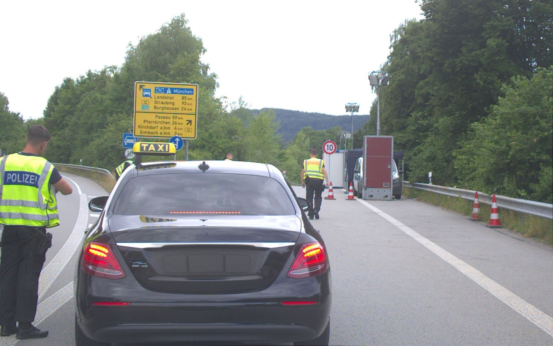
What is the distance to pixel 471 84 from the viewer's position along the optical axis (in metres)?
42.6

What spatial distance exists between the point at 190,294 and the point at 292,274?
2.21ft

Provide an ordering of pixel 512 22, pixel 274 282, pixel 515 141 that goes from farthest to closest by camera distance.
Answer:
pixel 512 22 > pixel 515 141 > pixel 274 282

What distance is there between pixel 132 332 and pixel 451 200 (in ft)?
99.8

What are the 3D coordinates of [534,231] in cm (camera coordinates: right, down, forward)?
(555, 130, 2102)

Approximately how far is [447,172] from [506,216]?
2270 cm

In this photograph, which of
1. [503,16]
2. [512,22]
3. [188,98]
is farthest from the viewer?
[188,98]

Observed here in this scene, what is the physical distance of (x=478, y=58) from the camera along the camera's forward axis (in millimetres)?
40693

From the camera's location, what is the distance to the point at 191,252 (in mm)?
6342

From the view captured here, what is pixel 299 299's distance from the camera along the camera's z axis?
6410 millimetres

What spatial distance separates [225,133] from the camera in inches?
2400

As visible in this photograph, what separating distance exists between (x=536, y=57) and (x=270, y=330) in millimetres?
39573

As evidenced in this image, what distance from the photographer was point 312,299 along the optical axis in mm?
6314

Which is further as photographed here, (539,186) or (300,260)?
(539,186)

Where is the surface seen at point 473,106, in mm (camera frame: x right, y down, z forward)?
(8555, -2693, 42431)

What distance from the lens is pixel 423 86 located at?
2361 inches

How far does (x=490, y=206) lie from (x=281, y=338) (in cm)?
2068

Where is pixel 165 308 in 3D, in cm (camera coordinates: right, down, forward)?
(-66, 84, 600)

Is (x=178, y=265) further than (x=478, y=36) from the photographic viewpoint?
No

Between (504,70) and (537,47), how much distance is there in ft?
9.78

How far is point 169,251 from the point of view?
20.7ft

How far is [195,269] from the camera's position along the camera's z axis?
6.34 metres

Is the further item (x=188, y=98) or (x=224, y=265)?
(x=188, y=98)
